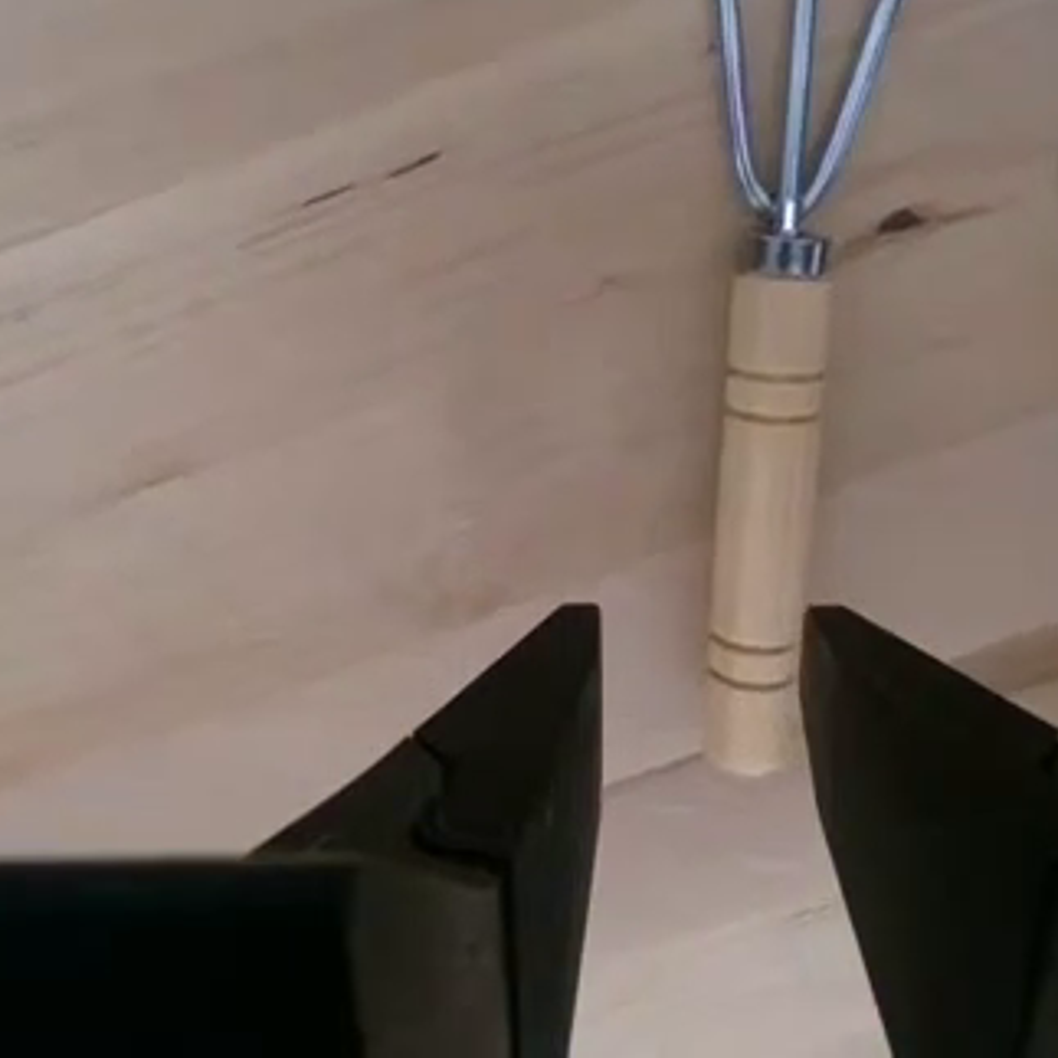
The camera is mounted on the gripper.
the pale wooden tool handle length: 0.09 m.
